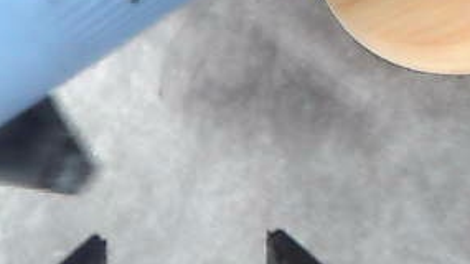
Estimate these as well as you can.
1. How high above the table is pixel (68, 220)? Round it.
Its height is 0 inches.
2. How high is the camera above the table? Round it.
The camera is at 8 inches.
